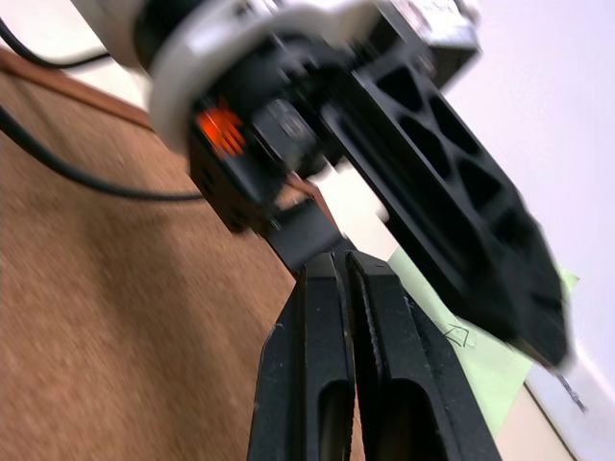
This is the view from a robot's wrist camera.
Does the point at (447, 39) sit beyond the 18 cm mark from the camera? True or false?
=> false
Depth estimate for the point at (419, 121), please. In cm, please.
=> 9.0 cm
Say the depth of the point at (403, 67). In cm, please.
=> 9.7 cm
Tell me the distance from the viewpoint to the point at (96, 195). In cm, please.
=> 16.9 cm
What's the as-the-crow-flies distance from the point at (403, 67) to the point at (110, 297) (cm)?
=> 13.0 cm
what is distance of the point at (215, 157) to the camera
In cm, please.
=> 10.0 cm
